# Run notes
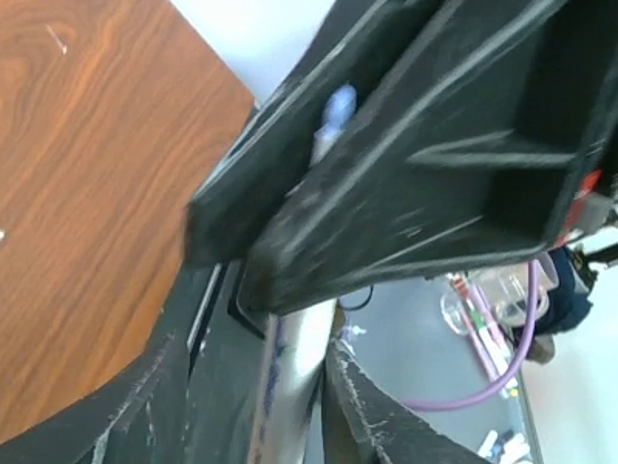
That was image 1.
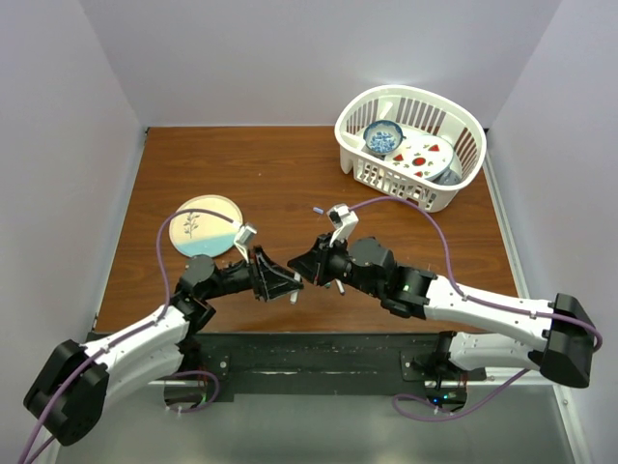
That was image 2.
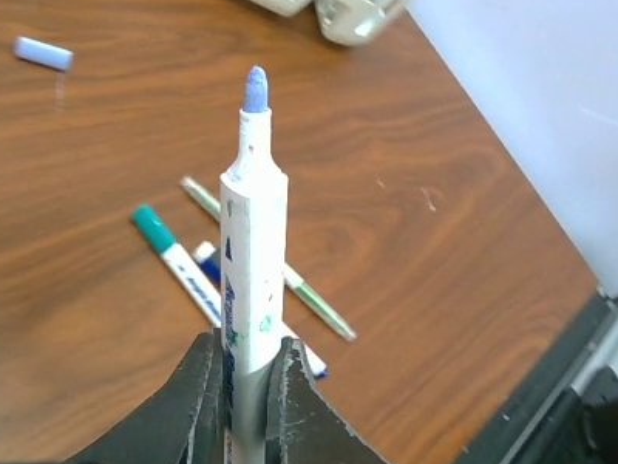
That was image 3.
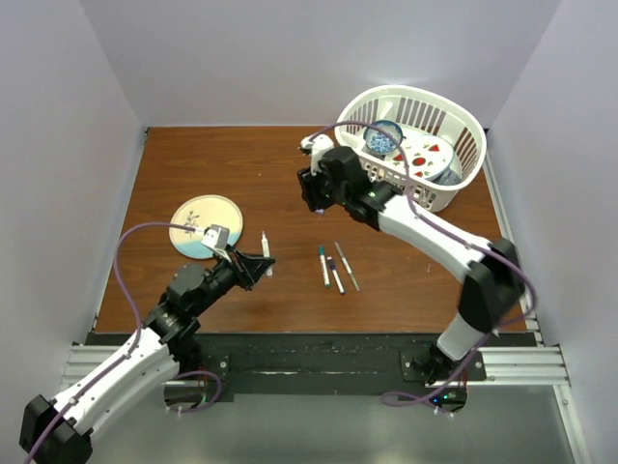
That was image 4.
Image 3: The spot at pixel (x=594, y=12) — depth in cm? About 70.2 centimeters.
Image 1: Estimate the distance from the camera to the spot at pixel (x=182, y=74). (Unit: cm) The depth is 59.9 centimeters.
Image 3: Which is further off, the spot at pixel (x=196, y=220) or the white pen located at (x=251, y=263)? The spot at pixel (x=196, y=220) is the more distant one.
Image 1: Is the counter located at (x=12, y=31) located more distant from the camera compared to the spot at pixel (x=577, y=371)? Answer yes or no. No
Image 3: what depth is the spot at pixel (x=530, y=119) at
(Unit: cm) It's 77.3 centimeters away.
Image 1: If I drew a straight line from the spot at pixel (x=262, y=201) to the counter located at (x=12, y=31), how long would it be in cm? Close to 39.7 centimeters.
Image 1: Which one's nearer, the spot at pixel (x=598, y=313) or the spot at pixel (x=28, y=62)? The spot at pixel (x=28, y=62), I think.
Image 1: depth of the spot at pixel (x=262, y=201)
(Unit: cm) Looks like 11.5 centimeters.
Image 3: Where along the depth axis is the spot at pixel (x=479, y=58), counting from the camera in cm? Its depth is about 79.4 centimeters.
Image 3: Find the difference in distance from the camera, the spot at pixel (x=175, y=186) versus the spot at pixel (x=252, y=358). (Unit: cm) 26.2 centimeters more distance.
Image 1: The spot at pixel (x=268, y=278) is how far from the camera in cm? Depth: 9.7 centimeters.
